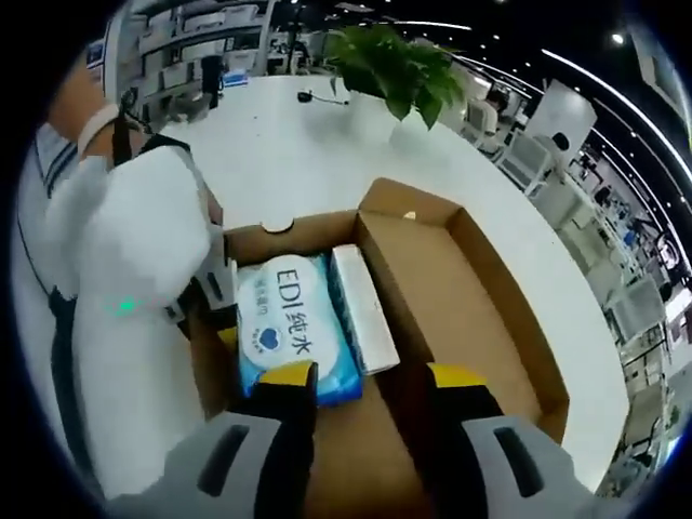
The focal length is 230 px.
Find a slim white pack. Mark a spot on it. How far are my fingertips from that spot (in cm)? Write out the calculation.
Where the fingertips would meet: pixel (379, 356), depth ≈ 12.8 cm
Slim white pack: pixel (361, 308), depth ≈ 17.9 cm
Ahead = object depth - fingertip depth = 17.9 - 12.8 = 5.1 cm
Right of the fingertips ≈ -1.1 cm
Down from the fingertips ≈ -2.0 cm
Straight-line distance = sqrt(ahead^2 + right^2 + down^2) = sqrt(5.1^2 + (-1.1)^2 + (-2.0)^2) = 5.6 cm
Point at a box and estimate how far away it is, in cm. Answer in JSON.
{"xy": [476, 314], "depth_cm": 20.5}
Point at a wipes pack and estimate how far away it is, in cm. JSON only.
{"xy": [283, 331], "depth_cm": 15.6}
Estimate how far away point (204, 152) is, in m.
0.373
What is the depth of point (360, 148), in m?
0.490
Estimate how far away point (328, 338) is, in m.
0.161
